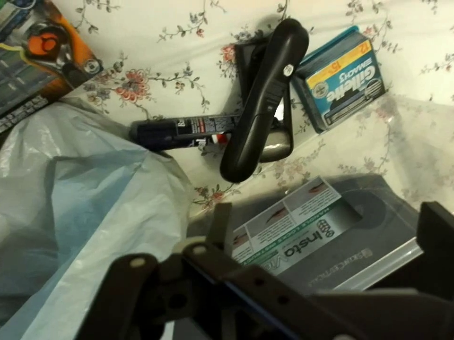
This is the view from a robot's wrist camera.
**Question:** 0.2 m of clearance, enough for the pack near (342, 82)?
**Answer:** Yes

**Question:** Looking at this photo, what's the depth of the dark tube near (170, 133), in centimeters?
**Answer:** About 40.2 cm

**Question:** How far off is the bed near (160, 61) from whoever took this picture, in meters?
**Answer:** About 0.383 m

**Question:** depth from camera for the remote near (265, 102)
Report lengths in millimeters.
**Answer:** About 390 mm

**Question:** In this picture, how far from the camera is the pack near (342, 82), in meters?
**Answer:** About 0.413 m

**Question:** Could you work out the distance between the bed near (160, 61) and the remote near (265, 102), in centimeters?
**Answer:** About 12.4 cm

